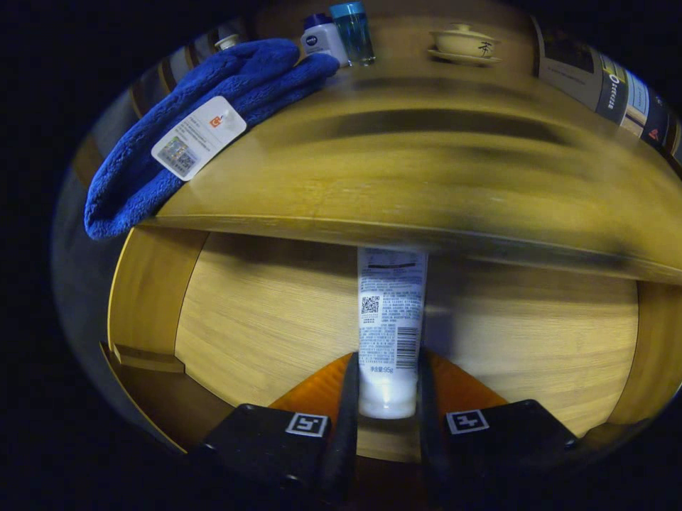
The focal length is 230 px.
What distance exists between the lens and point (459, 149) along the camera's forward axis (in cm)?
6.1

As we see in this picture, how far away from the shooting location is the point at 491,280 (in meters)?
0.145

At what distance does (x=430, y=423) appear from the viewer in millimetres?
57

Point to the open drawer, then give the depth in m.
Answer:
[261,319], 0.195 m

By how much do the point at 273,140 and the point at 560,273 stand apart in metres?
0.230

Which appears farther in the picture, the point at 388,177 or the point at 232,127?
the point at 232,127

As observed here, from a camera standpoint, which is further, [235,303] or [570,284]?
[235,303]

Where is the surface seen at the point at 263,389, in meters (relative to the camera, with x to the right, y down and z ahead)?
(-0.077, 0.134, 0.167)

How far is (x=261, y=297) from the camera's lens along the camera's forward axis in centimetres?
20.4

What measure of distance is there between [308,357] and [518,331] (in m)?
0.164

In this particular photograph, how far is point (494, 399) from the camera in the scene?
6.1 cm

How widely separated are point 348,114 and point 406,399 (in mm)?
170

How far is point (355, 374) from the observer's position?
0.364 ft

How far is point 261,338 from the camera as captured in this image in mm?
188

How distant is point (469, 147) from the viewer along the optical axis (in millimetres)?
61

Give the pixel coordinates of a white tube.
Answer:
(389, 319)

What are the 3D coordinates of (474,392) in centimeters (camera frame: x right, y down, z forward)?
(5.5, 6.9, 7.2)

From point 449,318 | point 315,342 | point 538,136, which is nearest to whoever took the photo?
point 538,136

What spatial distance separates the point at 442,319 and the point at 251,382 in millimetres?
180
